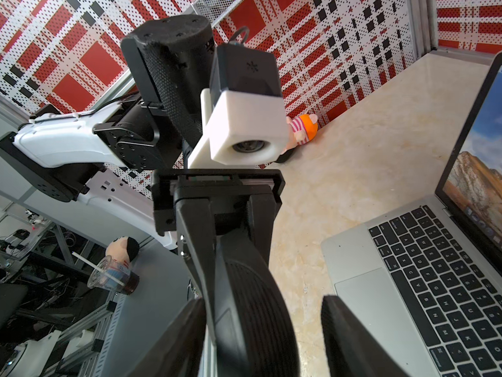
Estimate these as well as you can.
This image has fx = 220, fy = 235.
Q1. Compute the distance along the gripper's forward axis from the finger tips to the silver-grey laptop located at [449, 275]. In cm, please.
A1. Roughly 15.6 cm ahead of the tips.

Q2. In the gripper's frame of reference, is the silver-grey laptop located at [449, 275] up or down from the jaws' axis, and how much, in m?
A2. The TCP, moving up or down in gripper coordinates to center on the silver-grey laptop located at [449, 275], needs to go 0.140 m down.

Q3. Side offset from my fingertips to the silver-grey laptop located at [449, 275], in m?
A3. Roughly 0.255 m right for the silver-grey laptop located at [449, 275].

